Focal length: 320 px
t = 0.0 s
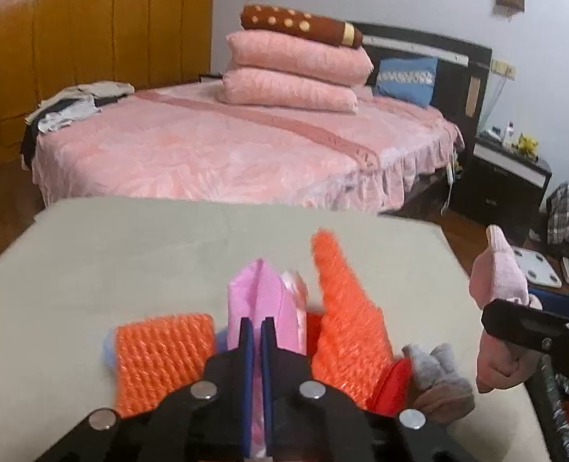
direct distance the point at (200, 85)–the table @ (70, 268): 2.00 m.
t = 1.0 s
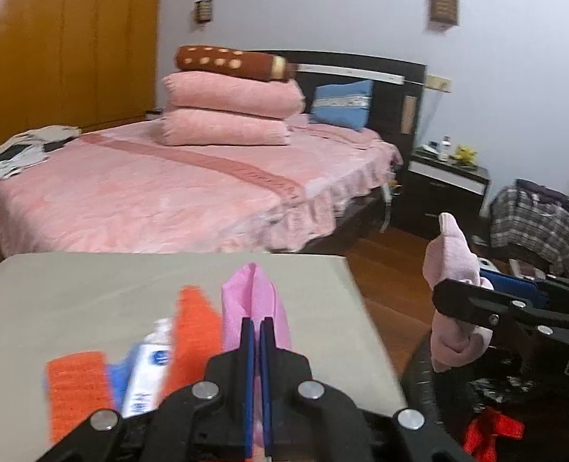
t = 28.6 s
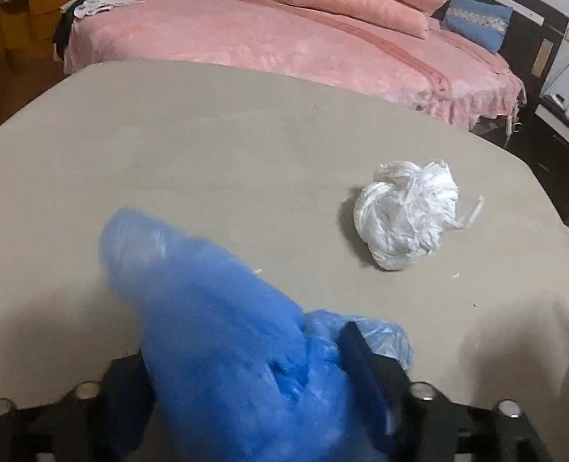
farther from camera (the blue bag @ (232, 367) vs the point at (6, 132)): The point at (6, 132).
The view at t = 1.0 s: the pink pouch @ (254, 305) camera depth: 0.15 m.
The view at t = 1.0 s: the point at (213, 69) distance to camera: 1.27 m.
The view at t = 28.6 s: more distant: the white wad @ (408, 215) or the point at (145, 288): The white wad @ (408, 215).
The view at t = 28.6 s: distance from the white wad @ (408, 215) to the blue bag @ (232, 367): 0.11 m.
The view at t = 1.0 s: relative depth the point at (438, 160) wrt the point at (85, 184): 0.81 m.
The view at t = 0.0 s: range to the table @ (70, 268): 0.29 m.
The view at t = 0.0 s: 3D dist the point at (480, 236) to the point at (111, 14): 3.37 m.
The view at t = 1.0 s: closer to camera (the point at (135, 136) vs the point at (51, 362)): The point at (51, 362).
